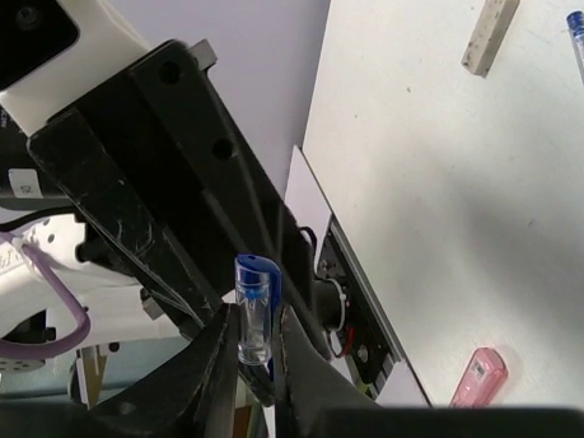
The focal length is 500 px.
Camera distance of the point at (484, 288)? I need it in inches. 14.8
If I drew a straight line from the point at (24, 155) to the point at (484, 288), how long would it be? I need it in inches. 12.5
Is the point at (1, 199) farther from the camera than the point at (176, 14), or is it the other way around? point at (176, 14)
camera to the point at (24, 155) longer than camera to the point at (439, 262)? no
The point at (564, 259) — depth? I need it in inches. 12.0
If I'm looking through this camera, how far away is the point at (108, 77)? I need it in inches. 7.0
